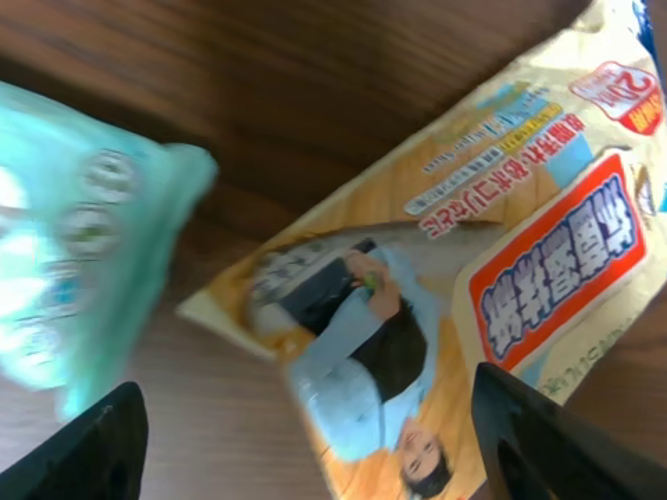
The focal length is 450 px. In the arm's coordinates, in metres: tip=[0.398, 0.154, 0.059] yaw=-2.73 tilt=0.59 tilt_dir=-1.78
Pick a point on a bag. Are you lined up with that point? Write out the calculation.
Bag: pixel (491, 252)
Spot straight below the gripper: (225, 355)
Gap right in the image ~ 0.064 m
Gap up in the image ~ 0.036 m
Image right, in the arm's axes = (cos(yaw), sin(yaw)) = (cos(-2.73), sin(-2.73)) = (-0.916, -0.400)
Image up, in the arm's axes = (-sin(yaw), cos(yaw)) = (0.400, -0.916)
Move = gap right * image right + gap up * image up = 0.064 * (-0.916, -0.400) + 0.036 * (0.400, -0.916) = (-0.044, -0.059) m
New position = tip + move = (0.398, 0.154) + (-0.044, -0.059) = (0.354, 0.095) m
Distance to move = sqrt((-0.044)**2 + (-0.059)**2) = 0.074 m
Lined up (within 0.02 m)? 0.074 >= 0.02, so no
